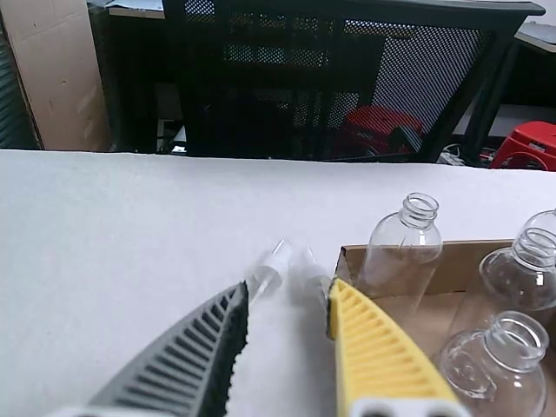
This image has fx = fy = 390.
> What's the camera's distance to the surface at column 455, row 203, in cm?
43.4
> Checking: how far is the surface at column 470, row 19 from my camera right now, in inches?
21.7
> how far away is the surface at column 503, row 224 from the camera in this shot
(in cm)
40.6
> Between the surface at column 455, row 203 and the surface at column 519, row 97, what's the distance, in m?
1.995
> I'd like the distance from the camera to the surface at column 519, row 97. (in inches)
80.0
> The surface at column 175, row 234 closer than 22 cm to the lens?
no
